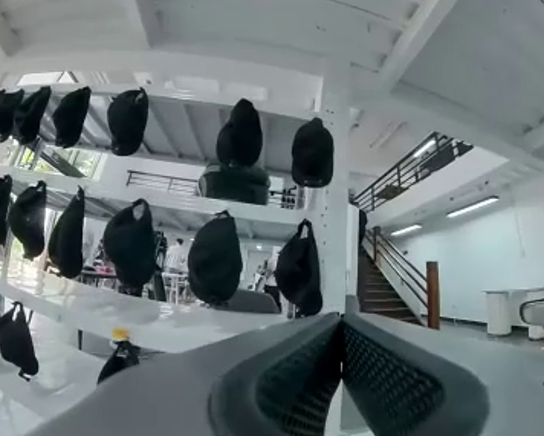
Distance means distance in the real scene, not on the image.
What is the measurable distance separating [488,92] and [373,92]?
3.745ft

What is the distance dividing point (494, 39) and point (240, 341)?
2.141 metres

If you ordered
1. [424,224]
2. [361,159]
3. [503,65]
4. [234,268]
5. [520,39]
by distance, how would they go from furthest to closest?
[361,159], [424,224], [503,65], [520,39], [234,268]

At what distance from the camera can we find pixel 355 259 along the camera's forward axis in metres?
3.021

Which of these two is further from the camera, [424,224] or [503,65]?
[424,224]

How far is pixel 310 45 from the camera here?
1.448 m

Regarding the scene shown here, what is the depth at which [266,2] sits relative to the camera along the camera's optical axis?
1181 millimetres

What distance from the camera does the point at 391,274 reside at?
4023mm

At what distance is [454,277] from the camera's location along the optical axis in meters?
3.632

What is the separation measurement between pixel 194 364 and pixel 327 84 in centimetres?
170.5

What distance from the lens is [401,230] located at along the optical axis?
4686mm

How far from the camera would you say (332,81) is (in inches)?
56.22

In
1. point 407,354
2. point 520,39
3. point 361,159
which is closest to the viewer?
point 407,354

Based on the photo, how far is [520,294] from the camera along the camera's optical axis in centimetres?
214.8

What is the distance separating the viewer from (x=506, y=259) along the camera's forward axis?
261.0 centimetres

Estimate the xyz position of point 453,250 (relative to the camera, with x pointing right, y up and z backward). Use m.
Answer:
(3.628, -0.735, -3.742)

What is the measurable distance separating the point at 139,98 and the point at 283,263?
0.769m

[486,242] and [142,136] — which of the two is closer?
[142,136]

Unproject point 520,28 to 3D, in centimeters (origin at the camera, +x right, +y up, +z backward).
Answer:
(158.9, 131.8, -66.2)

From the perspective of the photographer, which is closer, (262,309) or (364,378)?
(364,378)

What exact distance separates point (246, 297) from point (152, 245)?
66.7 centimetres

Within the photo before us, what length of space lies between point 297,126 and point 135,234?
0.684 meters

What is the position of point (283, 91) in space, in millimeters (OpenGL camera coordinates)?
(54, 996, -1677)
